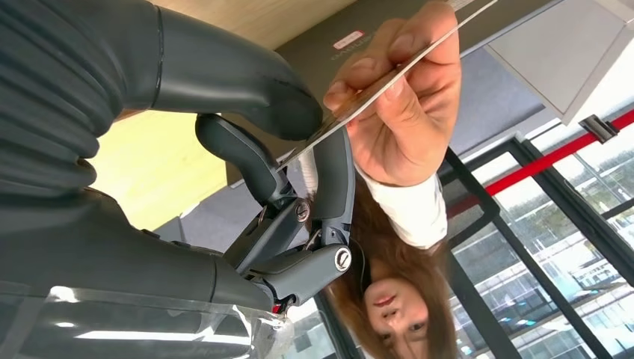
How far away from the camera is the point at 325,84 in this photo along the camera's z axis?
0.346 metres

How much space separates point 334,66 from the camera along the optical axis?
0.365 meters

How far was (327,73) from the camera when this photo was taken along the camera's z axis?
36.1cm

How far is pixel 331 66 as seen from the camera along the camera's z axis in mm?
368

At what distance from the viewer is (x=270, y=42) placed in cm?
48.2

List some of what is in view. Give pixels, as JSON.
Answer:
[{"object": "card", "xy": [374, 85]}]
